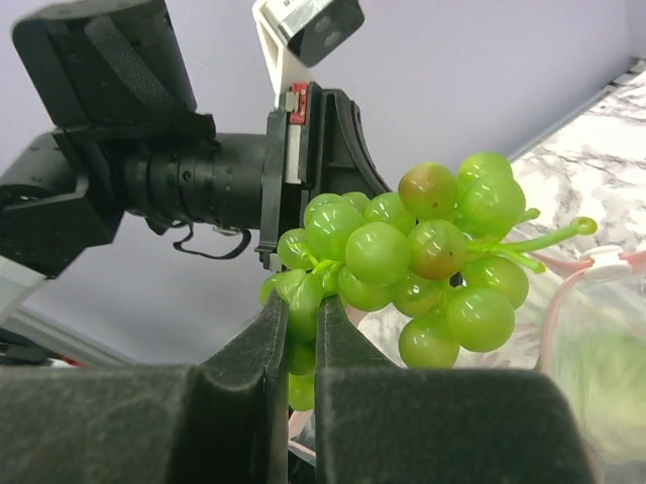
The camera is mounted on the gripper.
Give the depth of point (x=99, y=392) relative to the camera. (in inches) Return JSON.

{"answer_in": 1.3}

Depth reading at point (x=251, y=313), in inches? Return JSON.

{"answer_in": 30.1}

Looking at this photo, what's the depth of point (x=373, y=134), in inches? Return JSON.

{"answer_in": 24.2}

